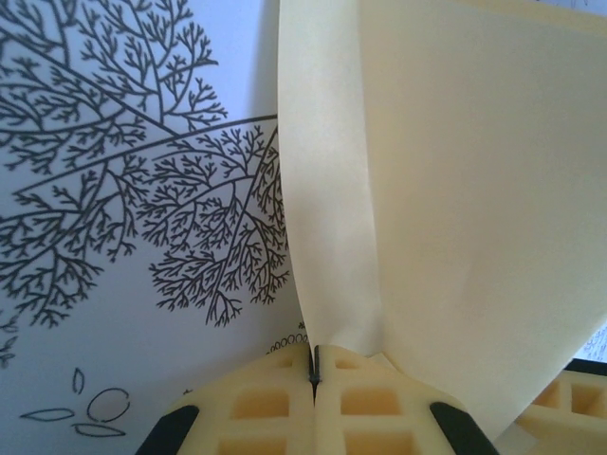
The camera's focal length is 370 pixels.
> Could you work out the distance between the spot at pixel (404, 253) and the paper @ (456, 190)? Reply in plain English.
Straight line: 21 mm.
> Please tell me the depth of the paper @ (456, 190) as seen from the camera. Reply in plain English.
I'd say 84 mm.
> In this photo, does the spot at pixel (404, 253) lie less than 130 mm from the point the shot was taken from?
yes
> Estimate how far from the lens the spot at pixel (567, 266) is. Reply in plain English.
About 78 mm.
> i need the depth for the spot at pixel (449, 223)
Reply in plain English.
The depth is 87 mm.
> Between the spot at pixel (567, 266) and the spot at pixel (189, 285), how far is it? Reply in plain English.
80 mm or so.
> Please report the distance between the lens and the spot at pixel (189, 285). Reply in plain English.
Looks like 76 mm.
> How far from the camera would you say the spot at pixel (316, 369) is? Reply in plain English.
About 76 mm.
